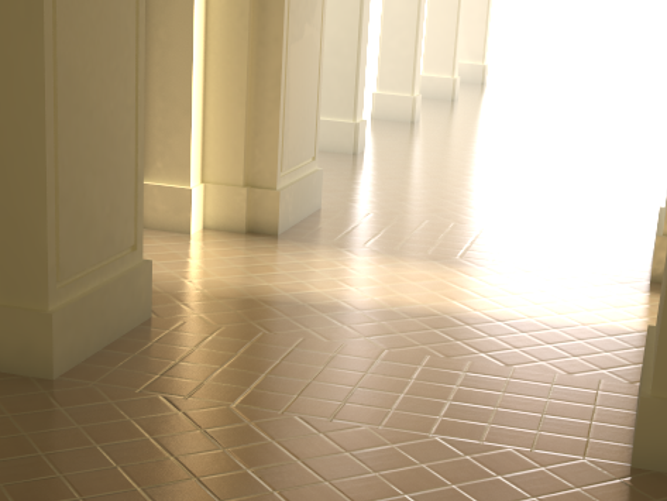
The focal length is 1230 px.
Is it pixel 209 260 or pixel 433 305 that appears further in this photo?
pixel 209 260

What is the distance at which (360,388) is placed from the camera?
777 centimetres

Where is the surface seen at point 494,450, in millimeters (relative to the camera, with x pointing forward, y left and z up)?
(6879, -910, -1132)

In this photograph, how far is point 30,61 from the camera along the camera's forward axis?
23.8ft

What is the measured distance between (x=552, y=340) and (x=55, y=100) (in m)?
3.92

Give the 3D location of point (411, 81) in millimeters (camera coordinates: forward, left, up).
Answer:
(20420, -1278, 2730)

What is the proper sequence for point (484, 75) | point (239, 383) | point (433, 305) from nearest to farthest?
point (239, 383), point (433, 305), point (484, 75)

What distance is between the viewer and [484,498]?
6238mm

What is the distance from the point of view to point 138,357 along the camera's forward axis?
26.6 ft

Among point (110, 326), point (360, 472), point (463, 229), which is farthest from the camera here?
point (463, 229)

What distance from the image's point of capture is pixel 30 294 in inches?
298

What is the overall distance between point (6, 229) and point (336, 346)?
2.37 metres

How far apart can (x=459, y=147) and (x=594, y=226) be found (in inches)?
205

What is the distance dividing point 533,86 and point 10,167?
21.8m

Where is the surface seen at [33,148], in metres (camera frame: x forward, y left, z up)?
(7.37, 1.74, 0.58)

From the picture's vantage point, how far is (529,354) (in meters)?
8.66

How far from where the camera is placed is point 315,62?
12.6m

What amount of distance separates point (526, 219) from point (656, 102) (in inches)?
567

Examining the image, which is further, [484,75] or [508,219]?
[484,75]

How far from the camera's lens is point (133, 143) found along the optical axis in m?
8.52

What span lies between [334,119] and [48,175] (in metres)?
9.74

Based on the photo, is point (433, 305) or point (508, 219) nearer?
point (433, 305)

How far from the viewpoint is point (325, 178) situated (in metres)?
15.0
